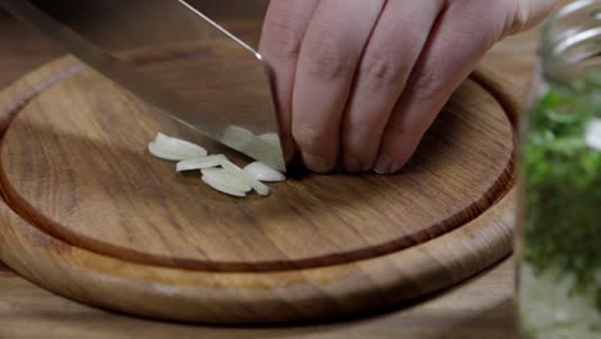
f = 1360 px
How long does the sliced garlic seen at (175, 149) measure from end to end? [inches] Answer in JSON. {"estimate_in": 0.8}
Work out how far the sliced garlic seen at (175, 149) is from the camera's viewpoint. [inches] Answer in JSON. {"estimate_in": 18.8}
